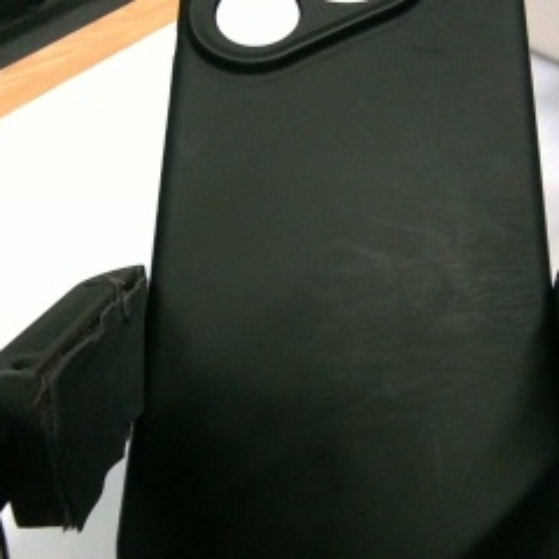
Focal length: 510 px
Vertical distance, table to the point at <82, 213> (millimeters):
0
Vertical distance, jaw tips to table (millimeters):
119
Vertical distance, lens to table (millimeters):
218
